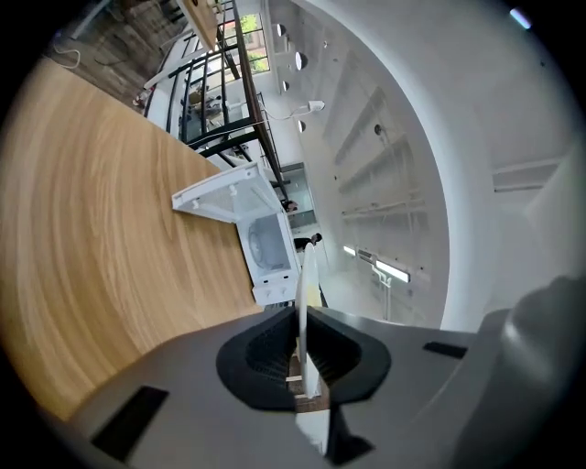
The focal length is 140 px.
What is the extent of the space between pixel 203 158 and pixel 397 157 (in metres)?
3.586

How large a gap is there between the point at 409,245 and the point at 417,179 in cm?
142.2

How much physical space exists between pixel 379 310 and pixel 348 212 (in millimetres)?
3953

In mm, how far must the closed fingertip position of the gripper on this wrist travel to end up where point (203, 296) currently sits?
358

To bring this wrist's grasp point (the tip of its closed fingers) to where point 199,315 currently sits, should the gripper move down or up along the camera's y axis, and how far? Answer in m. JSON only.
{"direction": "down", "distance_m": 0.146}

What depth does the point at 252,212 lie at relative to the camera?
56.4 centimetres

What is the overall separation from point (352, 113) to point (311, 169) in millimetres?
3052

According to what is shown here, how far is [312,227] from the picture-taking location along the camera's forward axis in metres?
7.128

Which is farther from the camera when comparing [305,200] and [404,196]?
[305,200]

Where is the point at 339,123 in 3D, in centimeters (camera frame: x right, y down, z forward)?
(167.3, -433.0, 422.5)

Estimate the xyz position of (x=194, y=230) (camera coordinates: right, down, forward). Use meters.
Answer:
(-0.300, -0.022, 0.362)

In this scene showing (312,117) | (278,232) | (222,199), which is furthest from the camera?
(312,117)

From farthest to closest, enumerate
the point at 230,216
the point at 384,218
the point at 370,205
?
the point at 370,205 → the point at 384,218 → the point at 230,216

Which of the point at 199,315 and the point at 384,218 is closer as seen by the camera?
the point at 199,315

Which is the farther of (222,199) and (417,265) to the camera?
(417,265)

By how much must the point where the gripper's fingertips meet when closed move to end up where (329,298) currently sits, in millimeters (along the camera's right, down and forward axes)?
(1230, 2135, 4595)

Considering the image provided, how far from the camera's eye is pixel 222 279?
1.463 ft

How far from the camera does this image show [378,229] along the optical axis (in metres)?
3.809

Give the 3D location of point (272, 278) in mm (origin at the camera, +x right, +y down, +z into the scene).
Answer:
(-108, 198, 644)

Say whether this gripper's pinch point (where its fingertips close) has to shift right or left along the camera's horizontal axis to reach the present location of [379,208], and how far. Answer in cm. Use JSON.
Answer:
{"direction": "right", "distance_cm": 228.5}

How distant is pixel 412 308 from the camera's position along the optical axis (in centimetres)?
235.9

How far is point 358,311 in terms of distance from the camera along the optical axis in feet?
11.787

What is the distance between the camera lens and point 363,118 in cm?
300.7

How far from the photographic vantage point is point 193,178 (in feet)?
1.271

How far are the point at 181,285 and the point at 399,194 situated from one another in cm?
378.0

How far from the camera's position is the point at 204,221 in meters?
0.422

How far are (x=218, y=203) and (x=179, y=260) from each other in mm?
185
